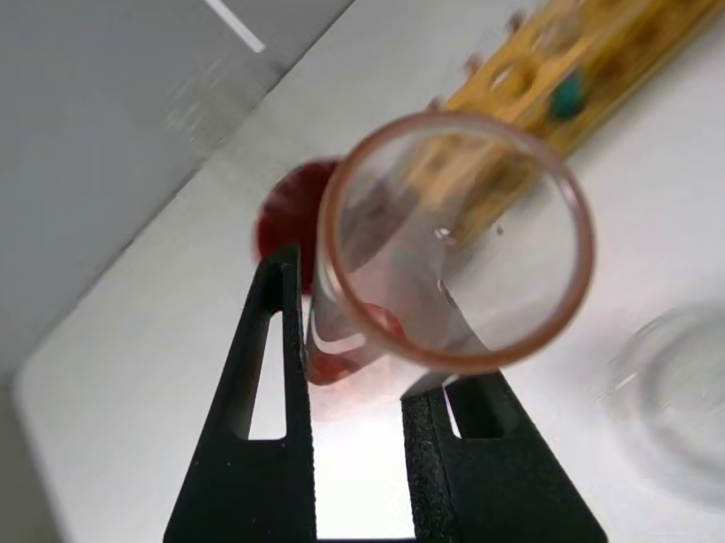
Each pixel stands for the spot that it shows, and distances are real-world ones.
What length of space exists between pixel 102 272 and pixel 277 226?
26.1cm

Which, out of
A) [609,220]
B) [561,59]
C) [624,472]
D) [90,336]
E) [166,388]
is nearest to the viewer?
[561,59]

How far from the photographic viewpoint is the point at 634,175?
35.0 cm

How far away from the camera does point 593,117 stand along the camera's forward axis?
0.356 meters

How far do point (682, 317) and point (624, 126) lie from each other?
118 mm

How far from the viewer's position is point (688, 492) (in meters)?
0.301

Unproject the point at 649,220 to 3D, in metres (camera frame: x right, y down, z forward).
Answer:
(0.160, -0.028, 0.341)

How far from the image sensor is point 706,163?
1.107ft

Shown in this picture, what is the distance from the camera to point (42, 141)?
1.262 ft

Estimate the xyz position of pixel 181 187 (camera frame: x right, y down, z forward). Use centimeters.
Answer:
(-15.9, -7.4, 49.2)

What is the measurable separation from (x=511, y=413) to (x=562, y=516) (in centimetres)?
1.8

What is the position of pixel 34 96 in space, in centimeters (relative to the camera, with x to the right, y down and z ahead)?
(-21.8, -11.7, 35.9)

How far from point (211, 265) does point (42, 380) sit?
0.711 ft

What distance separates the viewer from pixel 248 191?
463 millimetres

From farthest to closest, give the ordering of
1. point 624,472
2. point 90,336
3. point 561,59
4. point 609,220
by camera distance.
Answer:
point 90,336 → point 609,220 → point 624,472 → point 561,59

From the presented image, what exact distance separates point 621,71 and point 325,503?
321mm

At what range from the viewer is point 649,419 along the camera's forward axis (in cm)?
31.5

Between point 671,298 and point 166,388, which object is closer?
point 671,298

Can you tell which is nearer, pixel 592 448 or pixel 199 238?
pixel 592 448

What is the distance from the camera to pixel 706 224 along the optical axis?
0.330 m

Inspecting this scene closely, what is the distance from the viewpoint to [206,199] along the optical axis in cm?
48.0

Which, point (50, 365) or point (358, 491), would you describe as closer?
point (358, 491)

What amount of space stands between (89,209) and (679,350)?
421 mm
